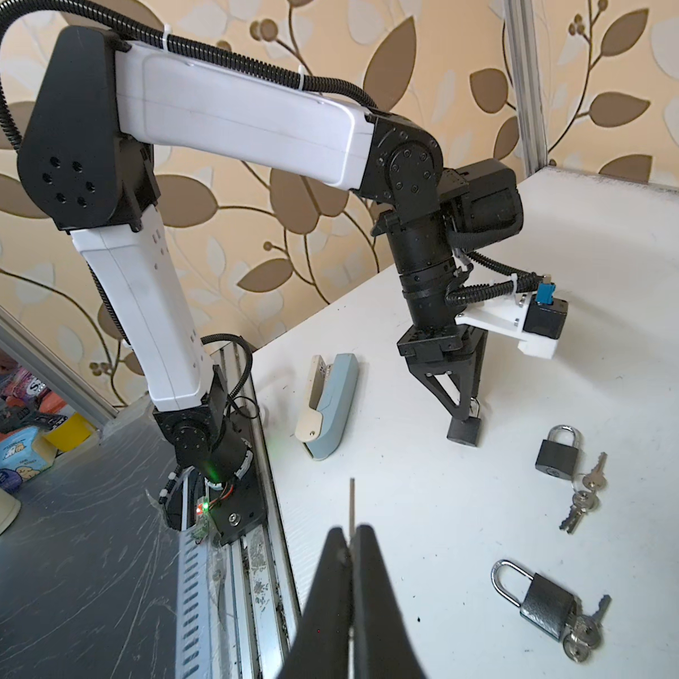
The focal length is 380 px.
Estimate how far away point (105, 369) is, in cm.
72.3
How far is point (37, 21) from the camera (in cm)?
49.9
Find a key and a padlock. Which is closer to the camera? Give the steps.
Key: at (593, 479), depth ≈ 33.9 cm
Padlock: at (548, 606), depth ≈ 28.3 cm
Comparison: 28.3 < 33.9
Closer: padlock
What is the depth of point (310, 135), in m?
0.290
